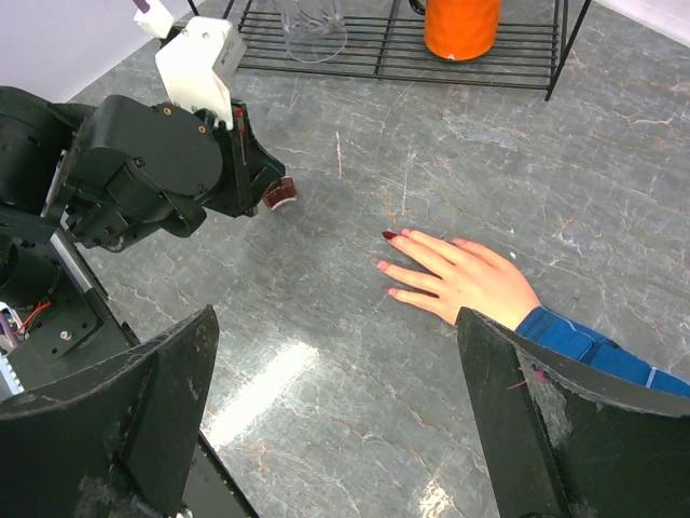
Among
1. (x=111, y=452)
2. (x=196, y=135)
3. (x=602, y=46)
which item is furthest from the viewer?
(x=602, y=46)

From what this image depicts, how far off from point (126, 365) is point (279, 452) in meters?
0.34

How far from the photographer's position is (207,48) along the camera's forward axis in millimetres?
295

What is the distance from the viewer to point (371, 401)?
0.40 meters

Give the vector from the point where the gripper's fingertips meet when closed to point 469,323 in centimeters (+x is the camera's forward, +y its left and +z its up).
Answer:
(-1.6, -4.2, 0.1)

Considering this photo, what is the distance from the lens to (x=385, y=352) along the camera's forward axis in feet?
1.37

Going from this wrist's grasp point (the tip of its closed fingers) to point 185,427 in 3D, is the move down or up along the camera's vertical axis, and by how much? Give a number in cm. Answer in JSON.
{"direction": "down", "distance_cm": 2.5}

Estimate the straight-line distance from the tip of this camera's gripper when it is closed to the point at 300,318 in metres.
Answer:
0.30

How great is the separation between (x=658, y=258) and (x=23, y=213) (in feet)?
1.74

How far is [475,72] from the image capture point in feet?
1.72

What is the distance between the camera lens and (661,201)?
43.6cm

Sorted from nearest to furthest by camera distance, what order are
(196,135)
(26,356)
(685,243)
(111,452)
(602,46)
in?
(111,452)
(196,135)
(685,243)
(26,356)
(602,46)

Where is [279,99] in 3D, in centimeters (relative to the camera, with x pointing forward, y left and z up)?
(55.7, 8.4, 21.2)

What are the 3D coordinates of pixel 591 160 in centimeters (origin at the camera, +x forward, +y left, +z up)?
(46.4, -27.6, 11.0)

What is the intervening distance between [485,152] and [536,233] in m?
0.11

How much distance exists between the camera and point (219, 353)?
0.44m

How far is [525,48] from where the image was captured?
52.8 centimetres

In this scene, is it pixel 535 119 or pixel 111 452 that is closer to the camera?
pixel 111 452

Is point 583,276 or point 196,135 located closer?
point 196,135

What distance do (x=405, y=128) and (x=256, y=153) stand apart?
208 mm

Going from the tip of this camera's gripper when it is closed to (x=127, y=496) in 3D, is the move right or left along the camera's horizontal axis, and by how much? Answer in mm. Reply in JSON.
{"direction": "left", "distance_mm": 40}

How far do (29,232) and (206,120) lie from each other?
0.14m

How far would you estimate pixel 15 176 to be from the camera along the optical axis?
238 mm

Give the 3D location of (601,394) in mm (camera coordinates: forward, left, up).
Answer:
(81, -50, -26)

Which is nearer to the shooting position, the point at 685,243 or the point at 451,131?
the point at 685,243

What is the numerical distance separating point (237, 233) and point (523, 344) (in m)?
0.42

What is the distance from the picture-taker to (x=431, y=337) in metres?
0.42
